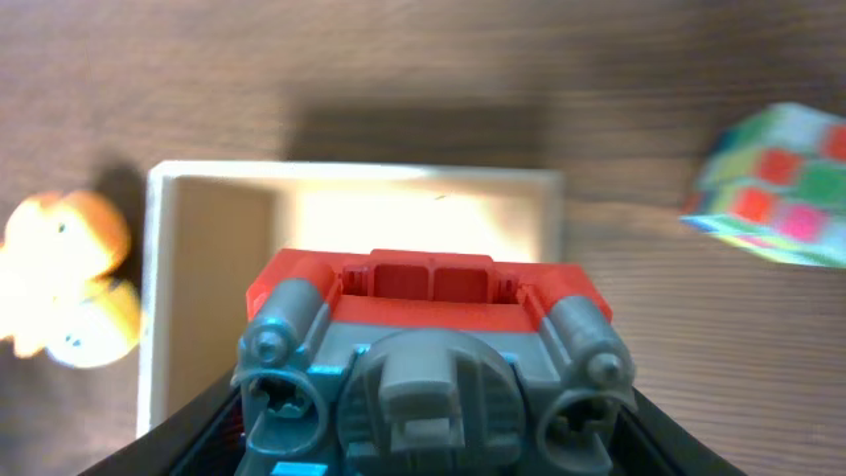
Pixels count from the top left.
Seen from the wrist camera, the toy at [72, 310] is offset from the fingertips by 23.5cm left.
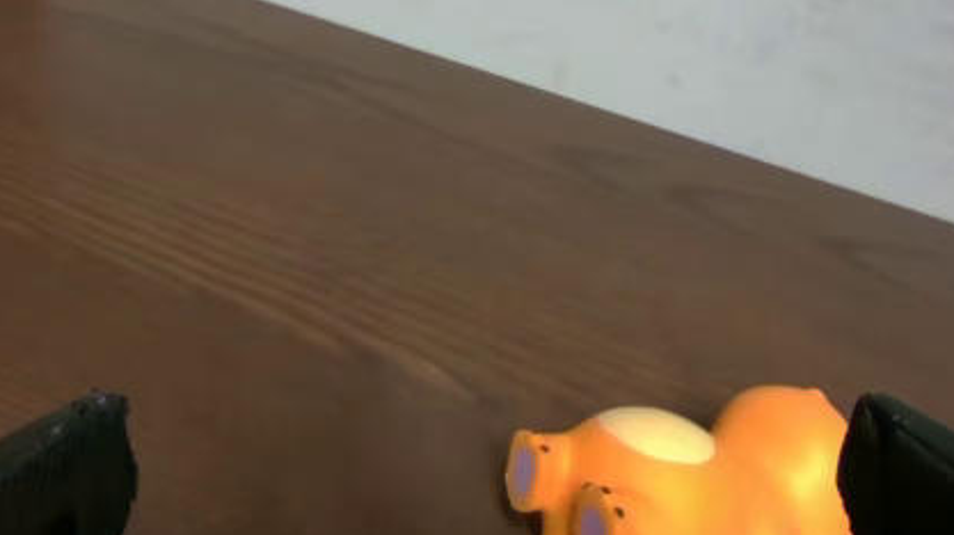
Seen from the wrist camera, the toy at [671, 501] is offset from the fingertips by 5.8cm right.
